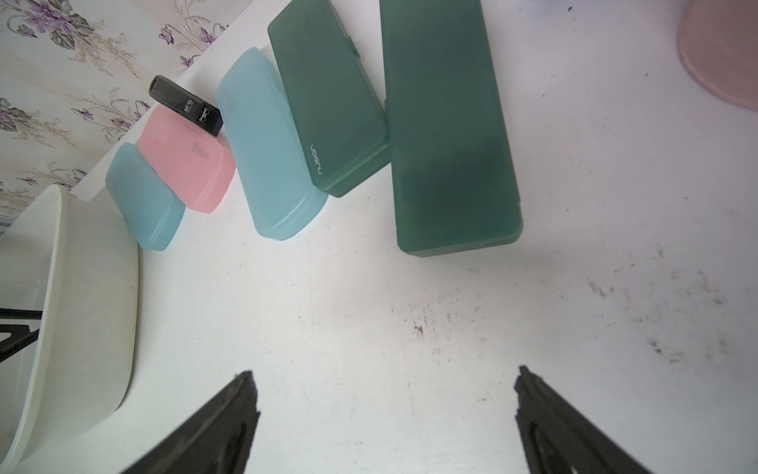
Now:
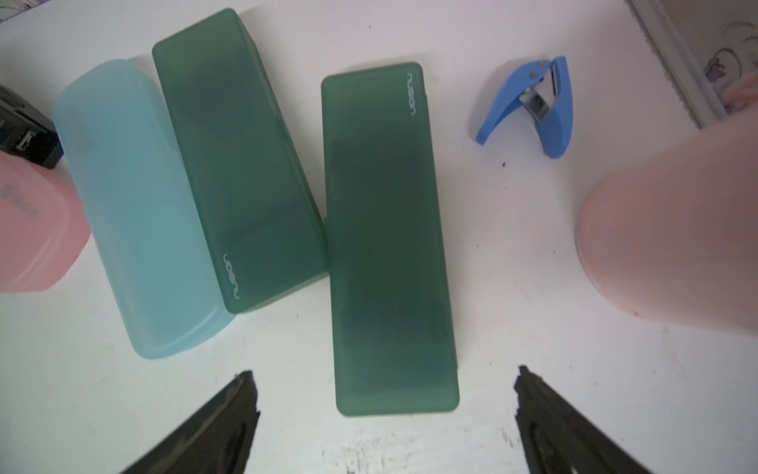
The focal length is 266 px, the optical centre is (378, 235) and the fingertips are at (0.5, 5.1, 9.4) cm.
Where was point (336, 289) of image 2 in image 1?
[396, 154]
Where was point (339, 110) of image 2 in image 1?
[395, 11]
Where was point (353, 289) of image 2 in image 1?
[410, 148]
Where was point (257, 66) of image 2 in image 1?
[332, 9]
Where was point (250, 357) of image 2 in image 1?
[333, 238]
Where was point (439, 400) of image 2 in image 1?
[499, 225]
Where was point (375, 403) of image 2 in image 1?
[433, 240]
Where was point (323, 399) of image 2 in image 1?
[390, 260]
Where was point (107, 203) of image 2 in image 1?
[243, 140]
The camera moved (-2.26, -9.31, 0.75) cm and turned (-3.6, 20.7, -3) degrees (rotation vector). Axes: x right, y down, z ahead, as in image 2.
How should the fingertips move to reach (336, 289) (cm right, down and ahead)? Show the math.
In image 1: (396, 154)
Lens distortion: small
Corrected for the turn = (396, 154) rotated by (3.6, -20.7, 3) degrees = (302, 130)
Shift in y = 130 - 289 = -159 px
Pixels from centre = 130 - 235 = -105 px
Depth = (focal length · move down - pixels from centre · move ahead) / shift = (266 · (-9.31) - (-105) · 0.75) / (-159) = (-2476.46 - (-78.75)) / (-159) = -2397.71 / (-159) = 15.1 cm
Right of the camera ≈ -2.4 cm
Down from the camera ≈ 2.9 cm
From the fingertips = (right, down, depth) - fingertips = (-2.4, 2.9, 15.1) - (0.5, 5.1, 9.4) = (-2.9, -2.2, 5.7) cm
Between the fingers? no
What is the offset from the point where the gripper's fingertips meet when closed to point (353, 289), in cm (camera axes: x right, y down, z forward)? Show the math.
In image 1: (410, 148)
Lens distortion: small
Corrected for the turn = (410, 148) rotated by (3.6, -20.7, 3) degrees = (317, 126)
Shift in y = 126 - 289 = -163 px
Pixels from centre = 126 - 235 = -109 px
Depth = (focal length · move down - pixels from centre · move ahead) / shift = (266 · (-9.31) - (-109) · 0.75) / (-163) = (-2476.46 - (-81.75)) / (-163) = -2394.71 / (-163) = 14.7 cm
Right of the camera ≈ -1.4 cm
Down from the camera ≈ 2.8 cm
From the fingertips = (right, down, depth) - fingertips = (-1.4, 2.8, 14.7) - (0.5, 5.1, 9.4) = (-1.9, -2.3, 5.3) cm
Between the fingers? no
